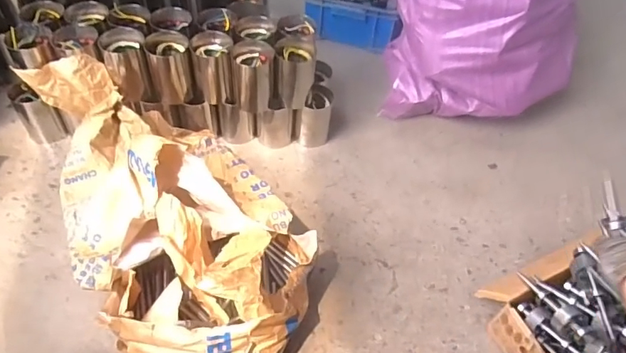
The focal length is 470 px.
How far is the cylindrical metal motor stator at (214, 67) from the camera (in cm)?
105.8
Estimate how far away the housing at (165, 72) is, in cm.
104.5
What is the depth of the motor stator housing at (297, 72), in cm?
106.9
